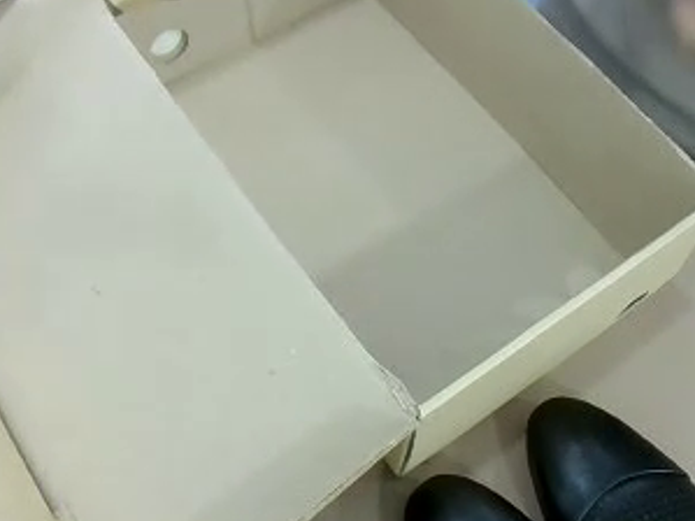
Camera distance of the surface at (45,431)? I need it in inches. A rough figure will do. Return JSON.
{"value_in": 18}
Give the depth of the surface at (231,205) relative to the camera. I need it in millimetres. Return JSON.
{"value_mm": 415}
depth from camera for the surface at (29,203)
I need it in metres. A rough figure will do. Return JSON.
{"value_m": 0.48}
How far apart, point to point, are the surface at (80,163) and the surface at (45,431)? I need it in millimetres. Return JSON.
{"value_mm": 154}
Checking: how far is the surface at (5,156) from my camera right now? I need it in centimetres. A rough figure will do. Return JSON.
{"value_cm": 50}
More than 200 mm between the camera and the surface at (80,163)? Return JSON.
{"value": true}
